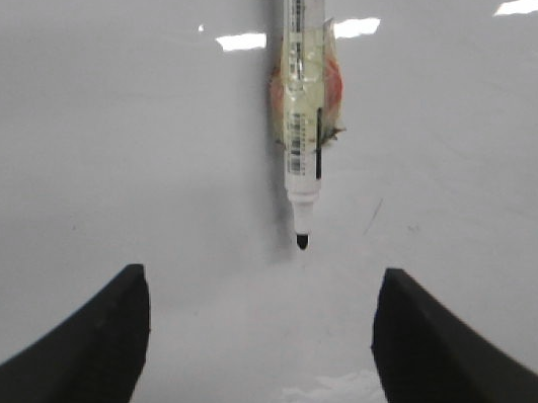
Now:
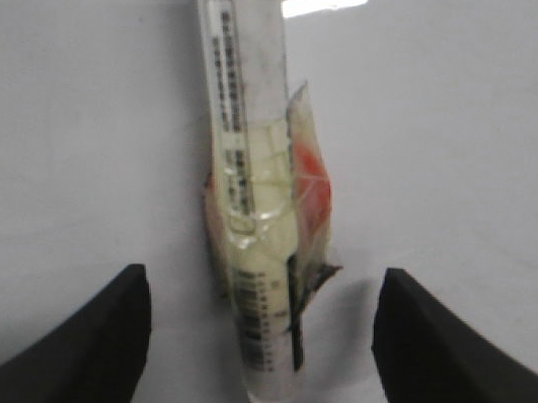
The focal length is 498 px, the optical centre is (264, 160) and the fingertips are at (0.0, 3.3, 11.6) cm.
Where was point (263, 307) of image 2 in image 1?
[302, 134]
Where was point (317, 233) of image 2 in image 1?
[333, 107]
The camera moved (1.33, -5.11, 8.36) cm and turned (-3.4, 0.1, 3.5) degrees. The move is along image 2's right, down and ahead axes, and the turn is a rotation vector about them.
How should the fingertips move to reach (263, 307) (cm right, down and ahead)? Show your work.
Match in image 1: (302, 134)
Lens distortion: small
Without the rotation = (302, 134) rotated by (3.4, -0.1, -3.5) degrees = (299, 102)
Shift in y = 102 − 307 = -205 px
Pixels from centre = 102 − 160 = -58 px
Depth = (focal length × move down − pixels from centre × move ahead) ÷ shift = (498 × (-5.11) − (-58) × 8.36) ÷ (-205) = (-2544.78 − (-484.88)) ÷ (-205) = -2059.9 ÷ (-205) = 10.0 cm
Right of the camera = (x − centre x) × depth ÷ focal length = (263 − 264) × 10.0 ÷ 498 = 0.0 cm
Down from the camera = (y − centre y) × depth ÷ focal length = (307 − 160) × 10.0 ÷ 498 = 3.0 cm
From the fingertips = (right, down, depth) − fingertips = (0.0, 3.0, 10.0) − (0.0, 3.3, 11.6) = (0.0, -0.3, -1.6) cm
Between the fingers? yes
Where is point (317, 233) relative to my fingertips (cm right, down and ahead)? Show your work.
Match in image 1: (333, 107)
Lens distortion: small
Without the rotation = (333, 107) rotated by (3.4, -0.1, -3.5) degrees = (328, 73)
Shift in y = 73 − 233 = -160 px
Pixels from centre = 73 − 160 = -87 px
Depth = (focal length × move down − pixels from centre × move ahead) ÷ shift = (498 × (-5.11) − (-87) × 8.36) ÷ (-160) = (-2544.78 − (-727.32)) ÷ (-160) = -1817.46 ÷ (-160) = 11.4 cm
Right of the camera = (x − centre x) × depth ÷ focal length = (317 − 264) × 11.4 ÷ 498 = 1.2 cm
Down from the camera = (y − centre y) × depth ÷ focal length = (233 − 160) × 11.4 ÷ 498 = 1.7 cm
From the fingertips = (right, down, depth) − fingertips = (1.2, 1.7, 11.4) − (0.0, 3.3, 11.6) = (1.2, -1.6, -0.2) cm
Between the fingers? maybe
